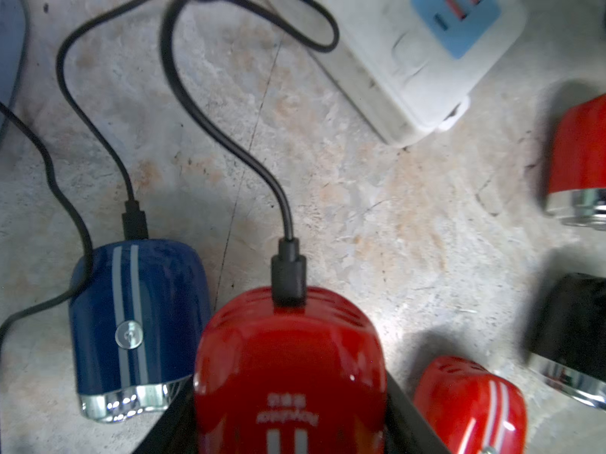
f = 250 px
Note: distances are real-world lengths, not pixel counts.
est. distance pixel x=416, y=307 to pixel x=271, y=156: 11.6 centimeters
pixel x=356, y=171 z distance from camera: 14.5 centimeters
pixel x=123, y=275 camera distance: 9.7 centimeters
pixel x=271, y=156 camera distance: 13.6 centimeters
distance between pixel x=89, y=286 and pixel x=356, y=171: 13.3 centimeters
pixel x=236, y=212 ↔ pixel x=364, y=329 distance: 8.8 centimeters
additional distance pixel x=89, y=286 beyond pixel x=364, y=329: 2.2 centimeters
